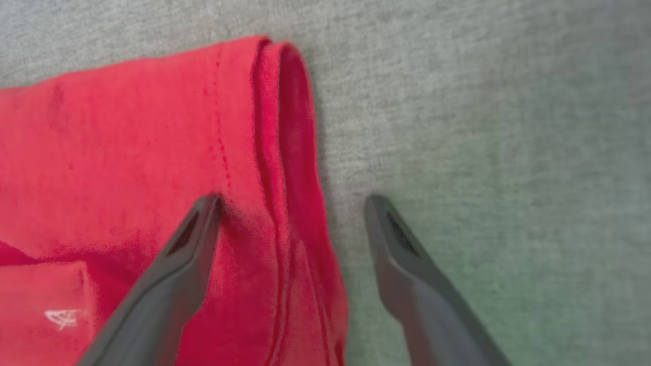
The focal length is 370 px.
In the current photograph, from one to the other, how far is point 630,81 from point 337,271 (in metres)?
0.083

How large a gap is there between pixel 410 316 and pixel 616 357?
0.198ft

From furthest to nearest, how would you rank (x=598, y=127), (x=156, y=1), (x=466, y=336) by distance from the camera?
(x=156, y=1)
(x=598, y=127)
(x=466, y=336)

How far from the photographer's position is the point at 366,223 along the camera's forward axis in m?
0.099

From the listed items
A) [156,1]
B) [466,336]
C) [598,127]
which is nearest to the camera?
[466,336]

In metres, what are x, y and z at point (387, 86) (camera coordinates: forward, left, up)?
(0.096, -0.016, 0.025)

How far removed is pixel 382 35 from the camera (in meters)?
0.095

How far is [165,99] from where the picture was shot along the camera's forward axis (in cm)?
10.4

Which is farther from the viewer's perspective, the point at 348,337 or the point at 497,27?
the point at 348,337

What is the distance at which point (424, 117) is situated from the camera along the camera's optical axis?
9.6 centimetres

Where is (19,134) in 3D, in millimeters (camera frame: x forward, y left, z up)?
(118, 108, 17)

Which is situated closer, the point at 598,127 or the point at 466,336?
the point at 466,336

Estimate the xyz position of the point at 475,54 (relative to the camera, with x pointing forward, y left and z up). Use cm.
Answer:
(9.1, -3.5, 3.0)

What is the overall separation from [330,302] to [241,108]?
6.2cm

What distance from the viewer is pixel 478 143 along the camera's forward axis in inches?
3.68

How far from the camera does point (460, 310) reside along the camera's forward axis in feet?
0.235

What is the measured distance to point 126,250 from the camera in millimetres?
121

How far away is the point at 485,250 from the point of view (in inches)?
3.85

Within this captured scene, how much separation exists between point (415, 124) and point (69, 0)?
0.401ft

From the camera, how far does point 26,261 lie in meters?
0.137

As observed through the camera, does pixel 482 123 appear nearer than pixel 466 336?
No

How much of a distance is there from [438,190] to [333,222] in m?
0.030

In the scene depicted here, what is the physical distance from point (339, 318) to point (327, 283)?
0.012m
